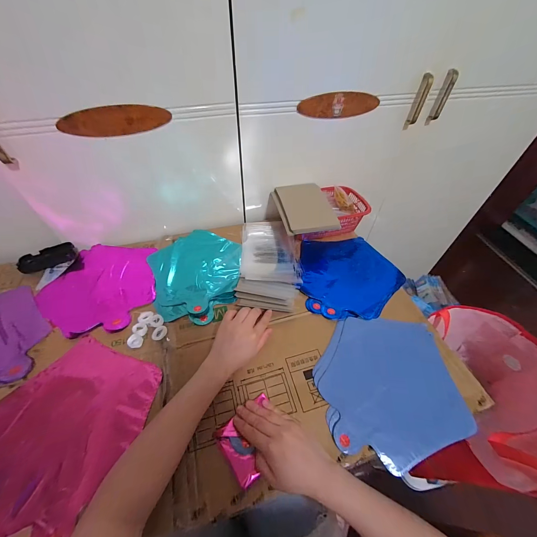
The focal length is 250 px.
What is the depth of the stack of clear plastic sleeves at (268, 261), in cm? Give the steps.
Endpoints: (268, 221), (268, 309)
Physical size ≈ 21.9 cm
Apparent size = 309 - 221 = 88 px
Depth = focal length * physical size / apparent size = 250 * 21.9 / 88 = 62.2 cm
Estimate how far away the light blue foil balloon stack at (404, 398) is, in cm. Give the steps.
Endpoints: (346, 317), (420, 462)
Physical size ≈ 27.9 cm
Apparent size = sqrt((420 - 346)^2 + (462 - 317)^2) = 163 px
Depth = focal length * physical size / apparent size = 250 * 27.9 / 163 = 42.8 cm
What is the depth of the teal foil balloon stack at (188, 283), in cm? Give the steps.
Endpoints: (197, 230), (198, 325)
Physical size ≈ 22.1 cm
Apparent size = sqrt((198 - 197)^2 + (325 - 230)^2) = 95 px
Depth = focal length * physical size / apparent size = 250 * 22.1 / 95 = 58.2 cm
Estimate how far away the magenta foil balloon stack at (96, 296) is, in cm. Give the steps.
Endpoints: (36, 294), (155, 293)
Physical size ≈ 26.3 cm
Apparent size = sqrt((155 - 36)^2 + (294 - 293)^2) = 119 px
Depth = focal length * physical size / apparent size = 250 * 26.3 / 119 = 55.3 cm
